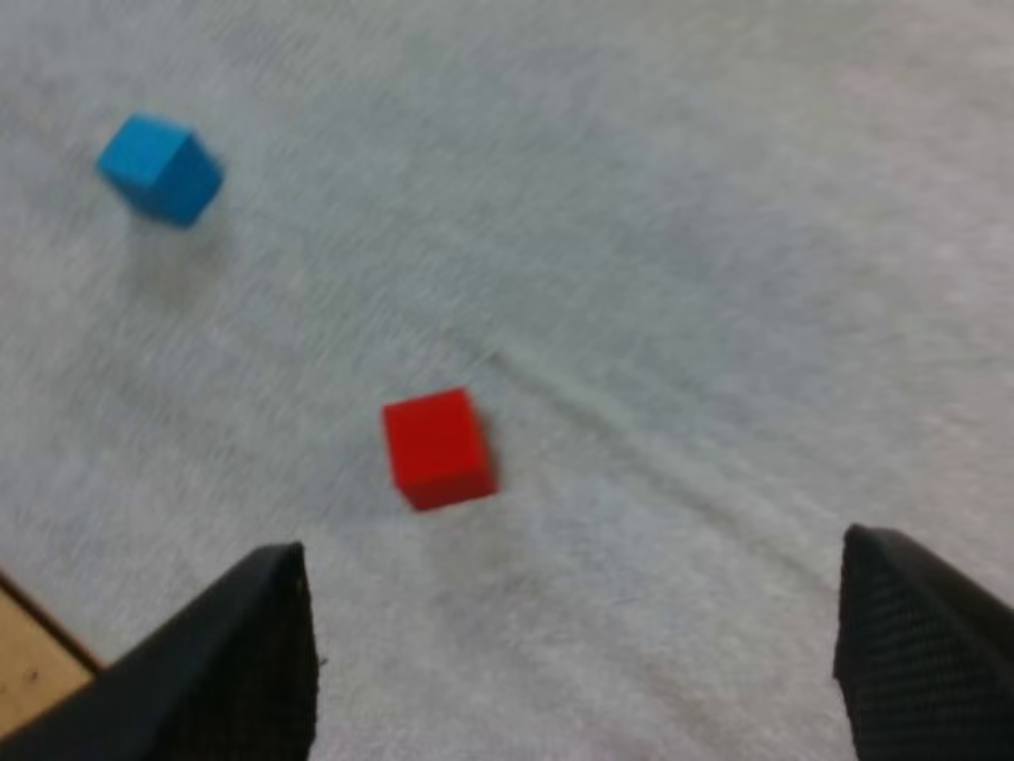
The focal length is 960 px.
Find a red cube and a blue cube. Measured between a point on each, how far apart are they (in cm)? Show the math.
Red cube: pixel (441, 463), depth: about 40.1 cm
Blue cube: pixel (156, 162), depth: about 49.1 cm
Difference across the image: about 21.0 cm
Depth difference = 49.1 - 40.1 = 9.0 cm
Straight-line distance = sqrt(difference across the image^2 + depth difference^2) = sqrt(21.0^2 + 9.0^2) = 22.8 cm
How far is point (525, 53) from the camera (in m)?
0.538
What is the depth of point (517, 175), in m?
0.505
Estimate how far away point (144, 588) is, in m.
0.432
